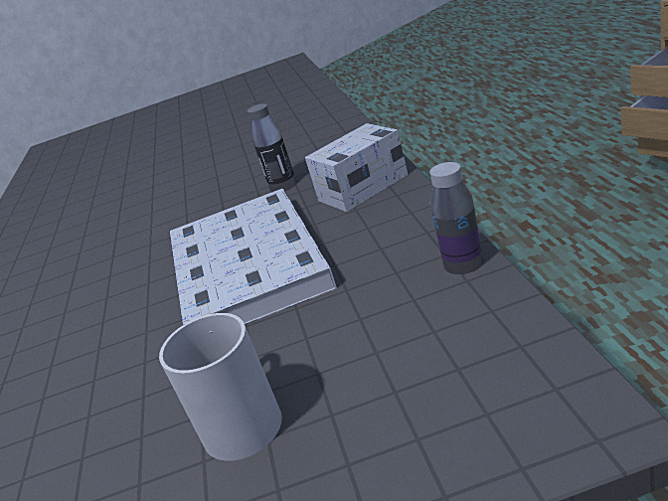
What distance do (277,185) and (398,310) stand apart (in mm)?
386

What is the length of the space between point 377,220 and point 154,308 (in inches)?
11.84

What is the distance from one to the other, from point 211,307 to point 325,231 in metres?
0.207

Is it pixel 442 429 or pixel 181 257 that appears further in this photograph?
pixel 181 257

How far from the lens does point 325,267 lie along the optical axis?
2.367ft

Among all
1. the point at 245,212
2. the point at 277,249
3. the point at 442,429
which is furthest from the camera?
the point at 245,212

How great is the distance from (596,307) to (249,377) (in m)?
1.352

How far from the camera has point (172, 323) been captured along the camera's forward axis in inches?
29.99

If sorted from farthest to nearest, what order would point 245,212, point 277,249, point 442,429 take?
point 245,212, point 277,249, point 442,429

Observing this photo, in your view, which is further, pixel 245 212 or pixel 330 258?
pixel 245 212

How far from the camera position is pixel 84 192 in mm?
1240

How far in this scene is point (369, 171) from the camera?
2.905 feet

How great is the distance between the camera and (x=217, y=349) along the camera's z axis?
0.582 meters

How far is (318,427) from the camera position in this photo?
0.561m

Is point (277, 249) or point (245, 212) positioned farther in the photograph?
point (245, 212)

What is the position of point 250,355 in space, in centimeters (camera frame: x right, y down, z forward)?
(-6.8, 8.6, 53.4)

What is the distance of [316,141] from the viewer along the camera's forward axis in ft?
3.727

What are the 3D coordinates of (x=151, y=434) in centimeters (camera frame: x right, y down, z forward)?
(-17.1, 17.3, 60.7)

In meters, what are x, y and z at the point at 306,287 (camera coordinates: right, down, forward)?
(-0.030, 0.041, 0.725)

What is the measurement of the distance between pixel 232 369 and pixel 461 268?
11.30 inches

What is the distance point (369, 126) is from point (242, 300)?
0.352 metres

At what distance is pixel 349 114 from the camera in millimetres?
1207

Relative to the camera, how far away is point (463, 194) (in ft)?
2.152
